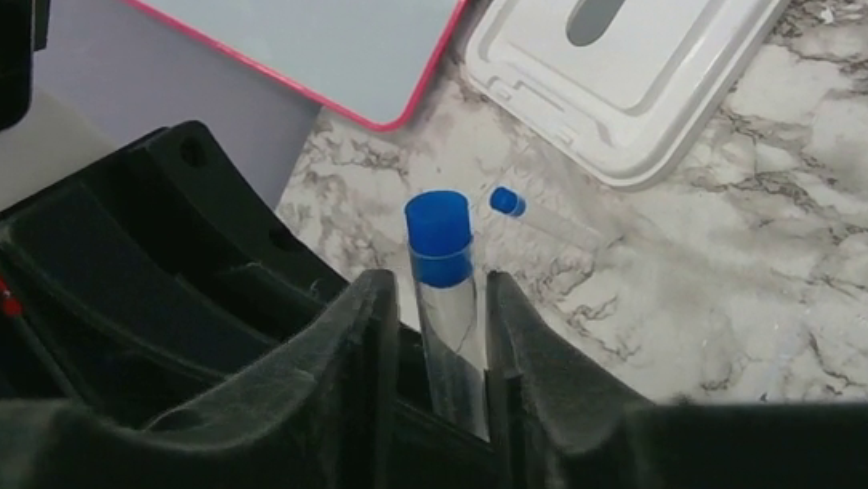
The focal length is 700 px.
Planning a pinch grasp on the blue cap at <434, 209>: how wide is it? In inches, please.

0.5 in

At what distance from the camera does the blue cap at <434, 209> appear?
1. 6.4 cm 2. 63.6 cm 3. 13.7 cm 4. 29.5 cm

3. 13.7 cm

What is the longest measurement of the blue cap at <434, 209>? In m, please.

0.019 m

